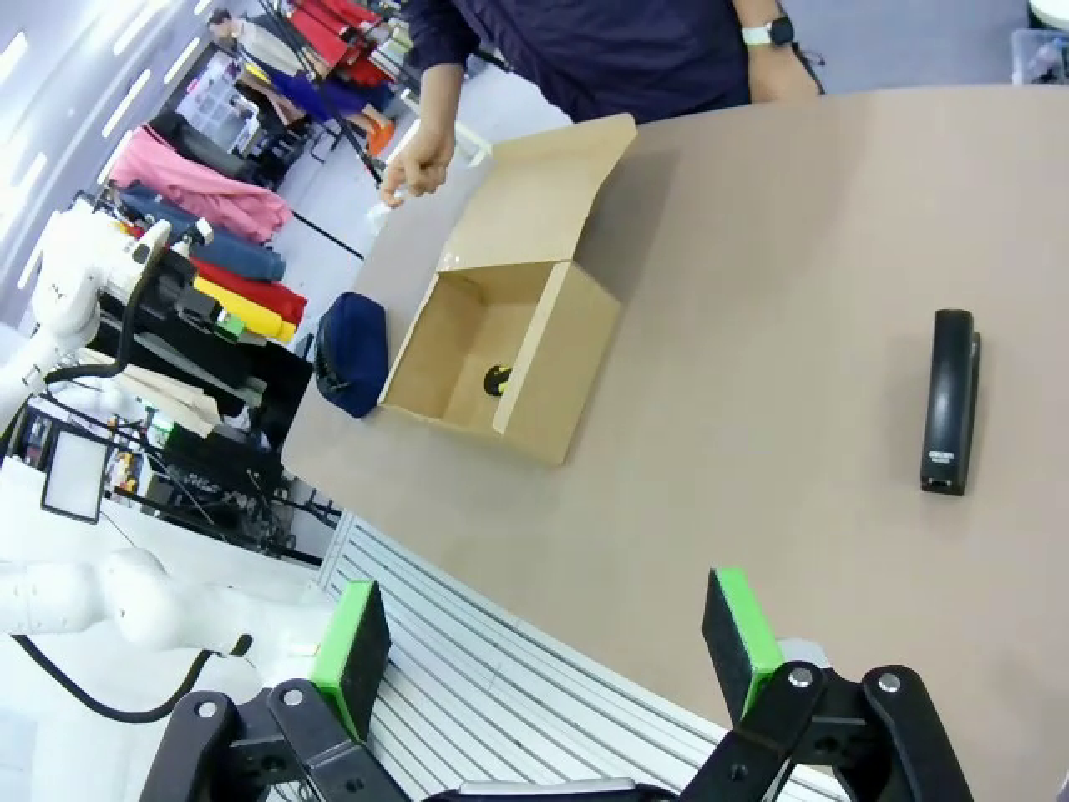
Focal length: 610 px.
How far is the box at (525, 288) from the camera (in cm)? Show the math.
Physical size ≈ 39.3 cm
Edges: (470, 434), (590, 122)
Apparent size = √((590 − 470)² + (434 − 122)²) = 334 px
Depth = focal length × physical size ÷ apparent size = 610 × 39.3 ÷ 334 = 71.8 cm
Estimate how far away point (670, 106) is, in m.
0.720
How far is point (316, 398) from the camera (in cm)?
105.6
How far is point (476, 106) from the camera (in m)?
3.272
